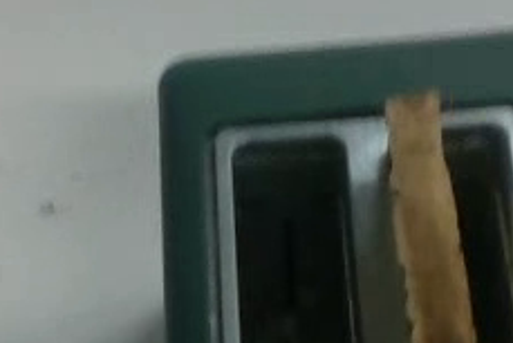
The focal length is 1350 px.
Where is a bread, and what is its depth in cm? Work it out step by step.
Position in the image: (442, 323)
Opposite edges: (405, 308), (470, 299)
Size in the image = √((470 − 405)² + (308 − 299)²) = 66 px
Physical size ≈ 1.6 cm
Depth = focal length × physical size ÷ size in the image = 1350 × 1.6 ÷ 66 = 32.7 cm
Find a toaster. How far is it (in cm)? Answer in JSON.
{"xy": [196, 323], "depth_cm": 39.1}
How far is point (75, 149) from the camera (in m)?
0.622
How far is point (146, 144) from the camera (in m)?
0.620
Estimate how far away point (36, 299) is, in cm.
58.5
